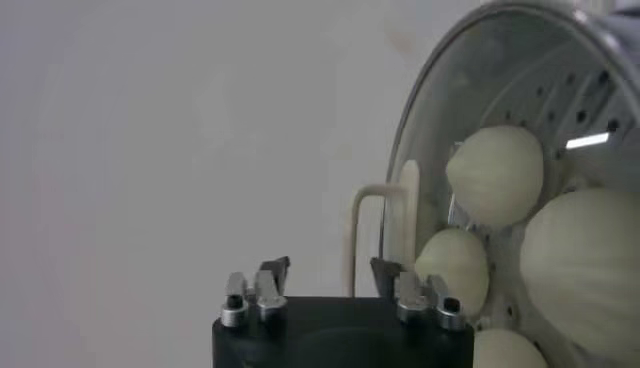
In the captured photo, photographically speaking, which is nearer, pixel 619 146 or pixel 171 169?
pixel 619 146

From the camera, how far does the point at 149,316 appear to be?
53.5cm

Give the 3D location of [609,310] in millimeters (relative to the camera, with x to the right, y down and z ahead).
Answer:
(116, 50, 131)

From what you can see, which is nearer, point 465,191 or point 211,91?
point 465,191

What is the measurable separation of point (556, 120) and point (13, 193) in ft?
2.457

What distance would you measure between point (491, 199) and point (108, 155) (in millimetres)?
586

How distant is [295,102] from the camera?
58.3cm

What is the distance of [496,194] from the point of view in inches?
9.03

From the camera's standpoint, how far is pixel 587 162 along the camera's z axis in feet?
0.640

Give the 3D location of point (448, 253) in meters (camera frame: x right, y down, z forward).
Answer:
(0.108, 0.058, 0.278)

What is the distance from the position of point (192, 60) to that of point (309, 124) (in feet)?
0.775

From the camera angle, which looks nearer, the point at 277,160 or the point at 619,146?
the point at 619,146

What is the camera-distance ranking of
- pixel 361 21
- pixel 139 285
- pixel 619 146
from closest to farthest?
pixel 619 146 → pixel 139 285 → pixel 361 21

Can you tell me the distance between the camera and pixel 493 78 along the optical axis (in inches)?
10.30

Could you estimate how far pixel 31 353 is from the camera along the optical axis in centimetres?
52.2

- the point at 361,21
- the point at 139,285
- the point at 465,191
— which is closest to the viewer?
the point at 465,191

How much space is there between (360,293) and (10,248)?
0.584 m

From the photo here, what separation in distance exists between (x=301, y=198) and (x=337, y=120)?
0.498 ft

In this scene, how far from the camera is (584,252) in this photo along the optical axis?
0.468 feet

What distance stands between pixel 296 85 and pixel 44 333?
1.910 feet

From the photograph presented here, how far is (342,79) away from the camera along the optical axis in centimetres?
59.1

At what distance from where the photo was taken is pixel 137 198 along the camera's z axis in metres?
0.552

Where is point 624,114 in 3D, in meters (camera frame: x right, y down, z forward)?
(0.164, -0.038, 0.177)
